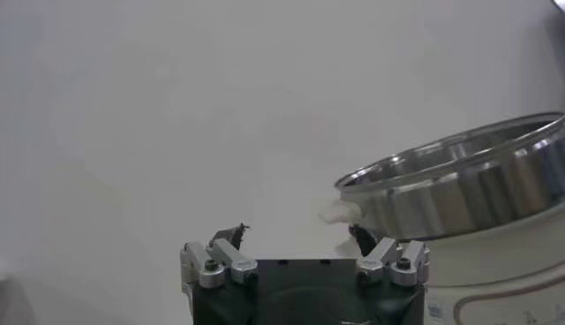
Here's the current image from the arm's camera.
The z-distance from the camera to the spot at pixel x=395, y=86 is 73 cm.
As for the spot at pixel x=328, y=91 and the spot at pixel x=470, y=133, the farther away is the spot at pixel x=328, y=91.
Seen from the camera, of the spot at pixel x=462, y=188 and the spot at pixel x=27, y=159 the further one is the spot at pixel x=27, y=159.
